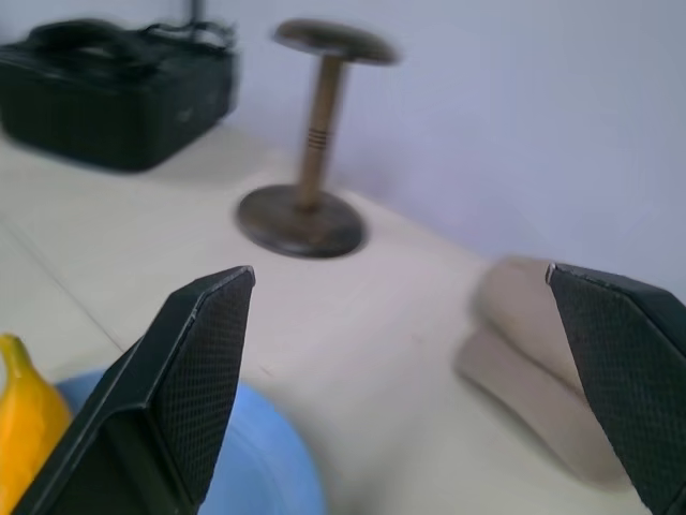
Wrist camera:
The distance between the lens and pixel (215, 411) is 3.0 in.
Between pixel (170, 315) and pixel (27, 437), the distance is 7.4 in.
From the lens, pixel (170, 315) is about 2.8 in away.
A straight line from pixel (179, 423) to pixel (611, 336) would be 3.0 in long.
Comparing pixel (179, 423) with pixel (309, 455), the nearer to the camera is pixel (179, 423).
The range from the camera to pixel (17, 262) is 14.0 in.
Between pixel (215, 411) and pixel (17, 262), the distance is 14.7 in.
